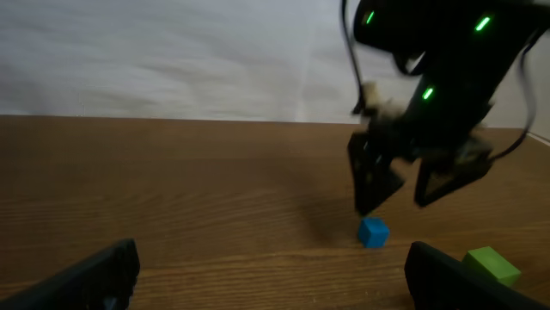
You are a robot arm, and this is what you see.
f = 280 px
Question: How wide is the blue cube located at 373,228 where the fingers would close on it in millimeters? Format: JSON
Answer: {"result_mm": 36}

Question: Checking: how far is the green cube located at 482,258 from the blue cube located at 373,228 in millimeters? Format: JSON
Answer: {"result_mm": 112}

